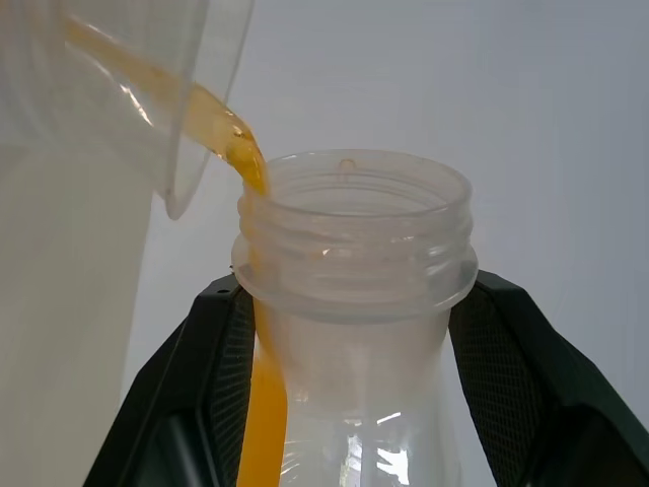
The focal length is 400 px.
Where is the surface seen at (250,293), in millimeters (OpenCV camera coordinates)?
(-13, 10, 79)

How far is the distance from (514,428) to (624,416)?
0.016 metres

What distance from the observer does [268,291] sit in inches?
3.07

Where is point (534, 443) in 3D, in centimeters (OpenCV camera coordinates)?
(3.3, 3.1, 6.1)

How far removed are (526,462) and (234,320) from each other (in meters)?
0.053

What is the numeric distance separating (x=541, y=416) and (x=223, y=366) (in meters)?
0.050

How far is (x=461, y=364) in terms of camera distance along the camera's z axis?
84mm

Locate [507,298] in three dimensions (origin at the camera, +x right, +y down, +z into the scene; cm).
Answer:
(3.5, 1.0, 7.5)

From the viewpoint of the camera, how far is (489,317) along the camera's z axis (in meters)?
0.075

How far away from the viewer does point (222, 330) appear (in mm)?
69

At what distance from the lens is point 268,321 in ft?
0.266

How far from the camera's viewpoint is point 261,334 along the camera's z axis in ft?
0.279

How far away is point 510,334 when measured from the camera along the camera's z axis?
0.068 metres

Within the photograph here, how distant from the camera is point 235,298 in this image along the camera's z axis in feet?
0.244

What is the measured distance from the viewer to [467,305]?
0.082m
